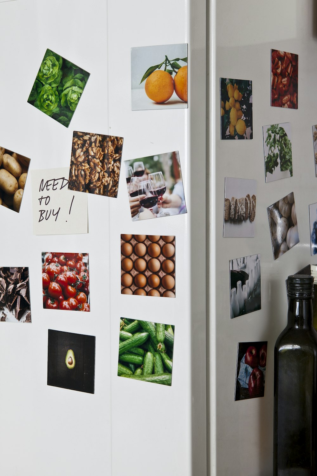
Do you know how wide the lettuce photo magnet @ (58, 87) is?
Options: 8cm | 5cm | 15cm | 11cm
8cm
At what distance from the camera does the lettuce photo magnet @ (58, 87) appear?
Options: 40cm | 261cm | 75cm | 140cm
75cm
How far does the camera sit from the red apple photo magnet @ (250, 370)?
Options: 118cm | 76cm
76cm
